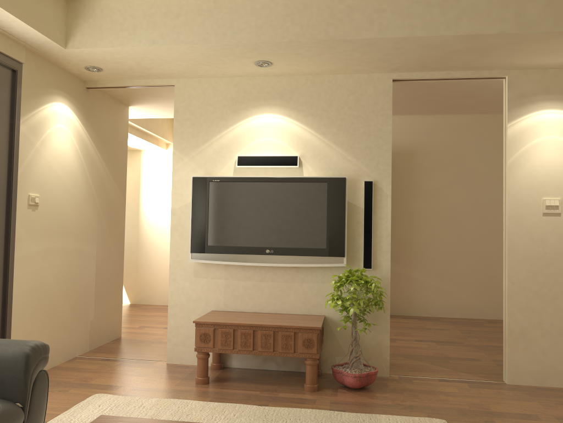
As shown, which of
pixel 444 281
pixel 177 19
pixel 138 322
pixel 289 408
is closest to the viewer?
pixel 289 408

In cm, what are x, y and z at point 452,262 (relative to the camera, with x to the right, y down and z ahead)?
(253, 76, 720)

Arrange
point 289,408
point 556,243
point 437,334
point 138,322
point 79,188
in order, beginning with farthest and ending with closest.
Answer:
point 138,322, point 437,334, point 79,188, point 556,243, point 289,408

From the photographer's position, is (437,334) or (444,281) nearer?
(437,334)

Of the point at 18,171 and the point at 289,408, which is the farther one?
the point at 18,171

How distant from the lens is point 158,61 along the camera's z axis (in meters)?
4.07

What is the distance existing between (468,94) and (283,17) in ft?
7.30

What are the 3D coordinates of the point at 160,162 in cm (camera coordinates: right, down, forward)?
(-197, -80, 791)

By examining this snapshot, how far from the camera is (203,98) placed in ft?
14.7

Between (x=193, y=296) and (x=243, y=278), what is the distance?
49cm

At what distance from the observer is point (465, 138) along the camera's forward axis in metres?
7.25

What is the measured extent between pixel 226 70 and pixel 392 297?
177 inches

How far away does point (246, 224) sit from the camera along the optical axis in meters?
4.24

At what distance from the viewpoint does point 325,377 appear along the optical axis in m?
4.08

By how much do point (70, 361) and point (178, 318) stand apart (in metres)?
1.06

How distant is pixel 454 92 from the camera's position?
478 centimetres

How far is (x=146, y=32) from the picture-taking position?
3.73 meters

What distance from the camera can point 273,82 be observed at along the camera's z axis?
4.38m

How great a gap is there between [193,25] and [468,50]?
209cm

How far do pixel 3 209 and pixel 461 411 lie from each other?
3598 mm

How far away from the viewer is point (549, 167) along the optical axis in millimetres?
4013

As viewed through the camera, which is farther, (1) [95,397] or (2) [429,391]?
(2) [429,391]

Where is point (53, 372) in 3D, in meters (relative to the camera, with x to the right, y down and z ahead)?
(-1.90, 1.34, 4.06)
